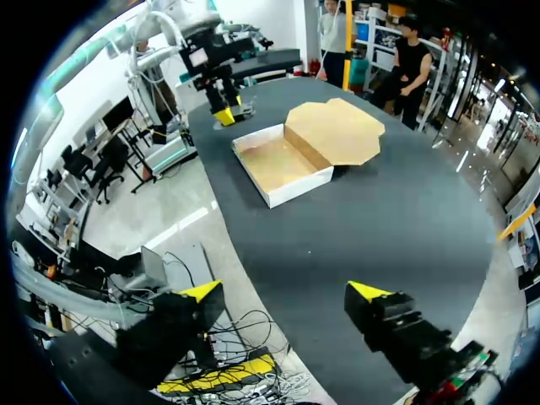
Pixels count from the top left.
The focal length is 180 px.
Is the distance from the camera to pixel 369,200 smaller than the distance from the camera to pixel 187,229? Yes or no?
Yes
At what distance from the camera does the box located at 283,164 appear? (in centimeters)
38.7
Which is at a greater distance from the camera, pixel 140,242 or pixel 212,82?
pixel 140,242
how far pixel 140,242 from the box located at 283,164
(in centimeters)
150.4
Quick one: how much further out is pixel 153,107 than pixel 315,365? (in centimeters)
97.8
